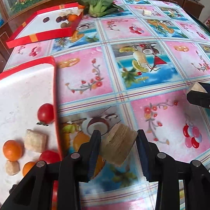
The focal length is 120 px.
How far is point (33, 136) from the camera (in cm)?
12.6
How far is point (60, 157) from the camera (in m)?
0.126
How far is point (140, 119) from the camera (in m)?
0.180
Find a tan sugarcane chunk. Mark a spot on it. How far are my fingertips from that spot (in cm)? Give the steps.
Where the fingertips would meet: pixel (118, 133), depth ~ 13.1 cm
Tan sugarcane chunk: pixel (118, 146), depth ~ 9.6 cm
Ahead = object depth - fingertip depth = 9.6 - 13.1 = -3.5 cm
Right of the fingertips ~ 0.0 cm
Down from the fingertips ~ 0.2 cm
Distance = sqrt(ahead**2 + right**2 + down**2) = sqrt((-3.5)**2 + 0.0**2 + 0.2**2) = 3.5 cm
